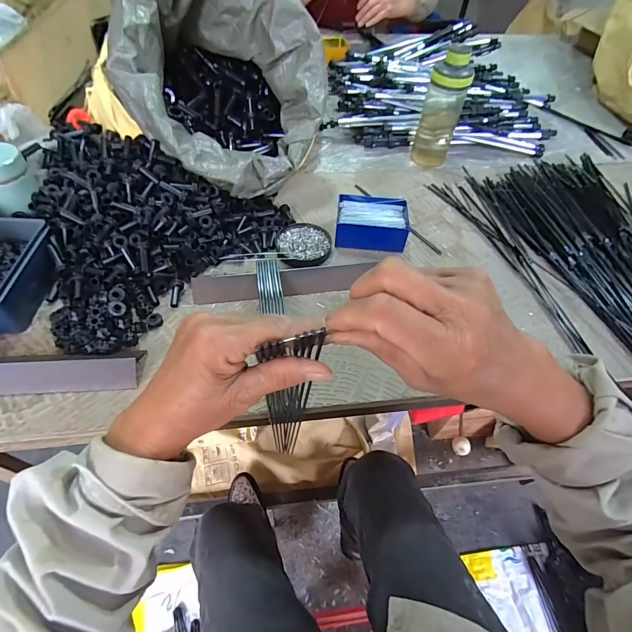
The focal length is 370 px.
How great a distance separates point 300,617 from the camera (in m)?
0.467

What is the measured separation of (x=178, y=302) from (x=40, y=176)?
0.316 m

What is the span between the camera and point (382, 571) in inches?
19.76

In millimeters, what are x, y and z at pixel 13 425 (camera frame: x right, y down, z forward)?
(-317, 116, 385)

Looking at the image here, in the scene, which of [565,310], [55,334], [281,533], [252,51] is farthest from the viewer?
[281,533]

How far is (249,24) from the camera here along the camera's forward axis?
571 mm

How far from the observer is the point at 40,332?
45.8cm

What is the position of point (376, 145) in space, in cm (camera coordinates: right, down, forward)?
(12.8, -36.2, 77.7)

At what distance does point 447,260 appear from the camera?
1.880ft

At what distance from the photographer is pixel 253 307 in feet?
1.628

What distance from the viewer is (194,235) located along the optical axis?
0.534 meters

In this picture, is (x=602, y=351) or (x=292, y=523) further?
(x=292, y=523)

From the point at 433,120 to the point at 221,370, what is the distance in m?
0.708

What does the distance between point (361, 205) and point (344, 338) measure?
0.439m

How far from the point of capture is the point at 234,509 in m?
0.555

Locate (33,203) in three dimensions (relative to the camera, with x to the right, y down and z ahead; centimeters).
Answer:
(-40.8, -16.3, 53.0)

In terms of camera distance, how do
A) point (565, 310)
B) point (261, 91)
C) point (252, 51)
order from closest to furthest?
point (565, 310), point (252, 51), point (261, 91)

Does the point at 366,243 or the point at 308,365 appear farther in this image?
the point at 366,243

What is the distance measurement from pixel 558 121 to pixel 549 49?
24.37 inches

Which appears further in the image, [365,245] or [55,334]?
[365,245]

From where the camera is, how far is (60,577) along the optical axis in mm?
180

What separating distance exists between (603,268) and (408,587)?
533 mm

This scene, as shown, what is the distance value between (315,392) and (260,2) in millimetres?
578
